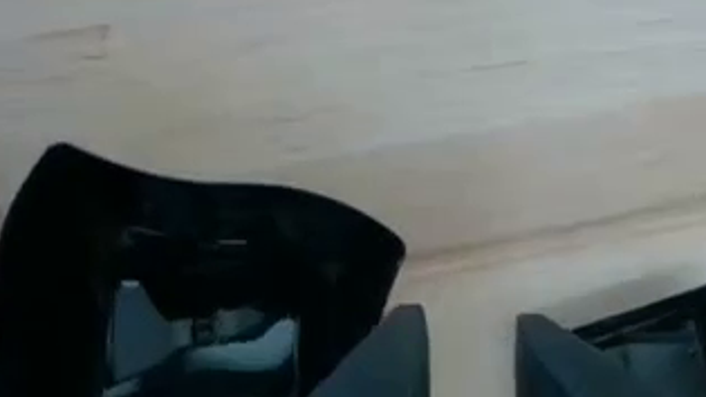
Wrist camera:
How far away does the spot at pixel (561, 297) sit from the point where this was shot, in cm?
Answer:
21cm
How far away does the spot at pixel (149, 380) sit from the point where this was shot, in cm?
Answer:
19cm
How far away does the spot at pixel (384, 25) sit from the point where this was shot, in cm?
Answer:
20cm
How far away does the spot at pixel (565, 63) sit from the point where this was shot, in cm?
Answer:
21cm
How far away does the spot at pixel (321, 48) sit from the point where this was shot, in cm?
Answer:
20cm
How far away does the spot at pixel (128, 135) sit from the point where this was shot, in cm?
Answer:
20cm
